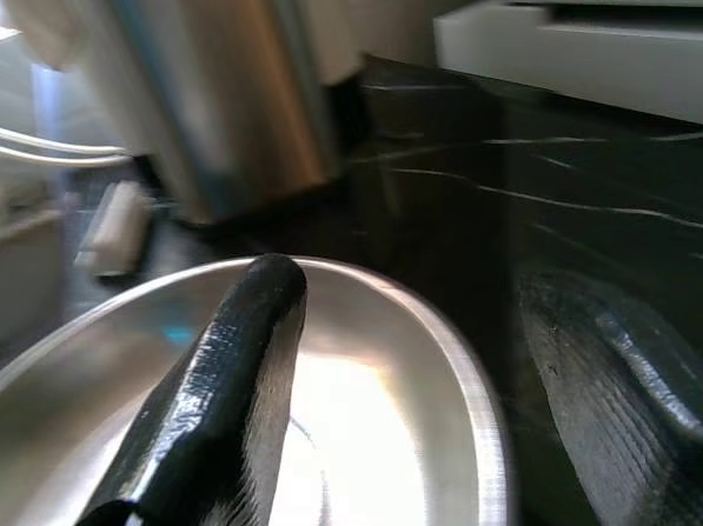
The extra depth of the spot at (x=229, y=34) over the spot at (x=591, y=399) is 17.3 centimetres.
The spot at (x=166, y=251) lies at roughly 29.2 centimetres from the camera.
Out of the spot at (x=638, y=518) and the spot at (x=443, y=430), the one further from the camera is the spot at (x=443, y=430).
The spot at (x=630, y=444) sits 6.4 centimetres from the camera.
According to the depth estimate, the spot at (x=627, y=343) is 6.6 centimetres from the camera.
